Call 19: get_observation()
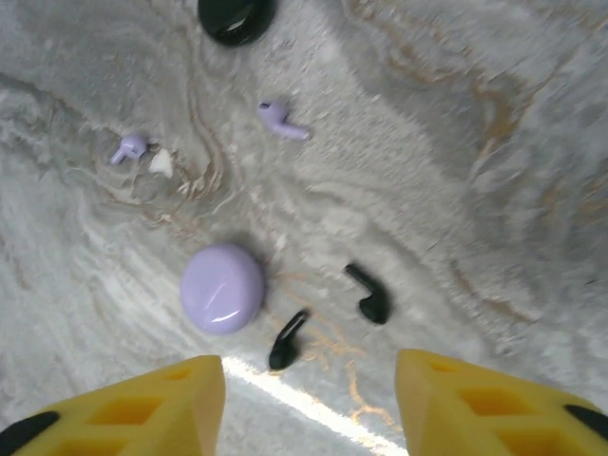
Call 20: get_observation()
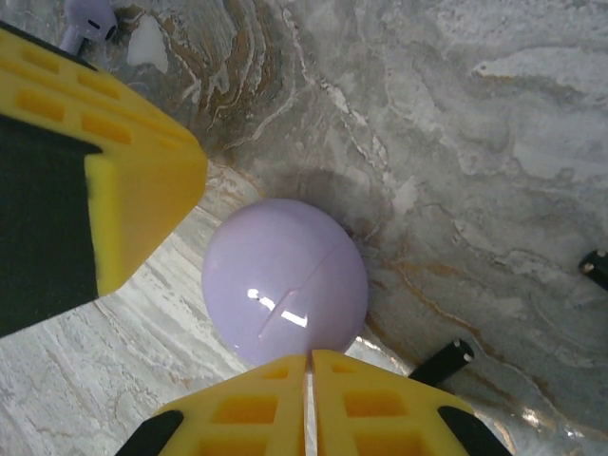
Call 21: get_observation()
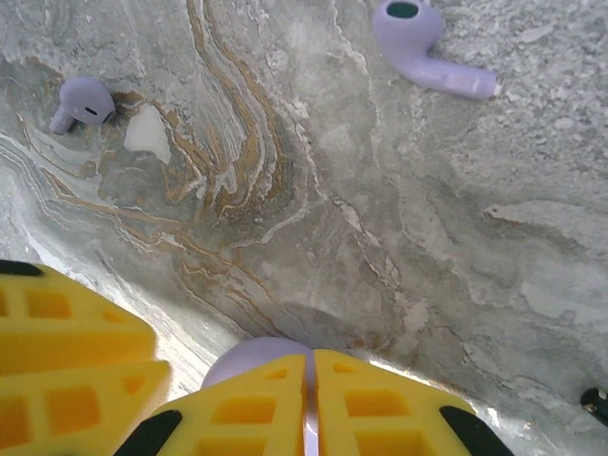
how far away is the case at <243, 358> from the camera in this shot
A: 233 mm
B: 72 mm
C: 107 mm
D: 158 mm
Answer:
C: 107 mm
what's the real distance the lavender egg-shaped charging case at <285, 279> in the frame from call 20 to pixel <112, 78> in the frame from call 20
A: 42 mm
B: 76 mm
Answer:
B: 76 mm
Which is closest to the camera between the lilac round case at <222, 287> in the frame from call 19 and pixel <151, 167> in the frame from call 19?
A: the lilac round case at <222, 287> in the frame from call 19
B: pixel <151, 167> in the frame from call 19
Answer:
A: the lilac round case at <222, 287> in the frame from call 19
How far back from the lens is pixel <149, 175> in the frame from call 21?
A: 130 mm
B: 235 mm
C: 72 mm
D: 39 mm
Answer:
A: 130 mm
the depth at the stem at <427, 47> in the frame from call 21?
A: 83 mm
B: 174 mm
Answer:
A: 83 mm
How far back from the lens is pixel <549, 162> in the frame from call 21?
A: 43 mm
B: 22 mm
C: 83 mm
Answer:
C: 83 mm
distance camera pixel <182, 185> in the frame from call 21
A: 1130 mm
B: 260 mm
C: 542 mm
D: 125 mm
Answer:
D: 125 mm
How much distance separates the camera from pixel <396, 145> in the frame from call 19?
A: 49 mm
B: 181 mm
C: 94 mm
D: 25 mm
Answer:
B: 181 mm
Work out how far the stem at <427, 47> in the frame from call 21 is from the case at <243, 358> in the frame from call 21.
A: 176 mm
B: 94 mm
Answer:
B: 94 mm
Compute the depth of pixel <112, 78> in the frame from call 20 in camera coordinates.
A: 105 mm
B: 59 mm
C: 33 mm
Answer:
A: 105 mm
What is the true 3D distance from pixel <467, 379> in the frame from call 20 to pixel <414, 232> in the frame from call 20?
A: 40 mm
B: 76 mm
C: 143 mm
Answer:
A: 40 mm
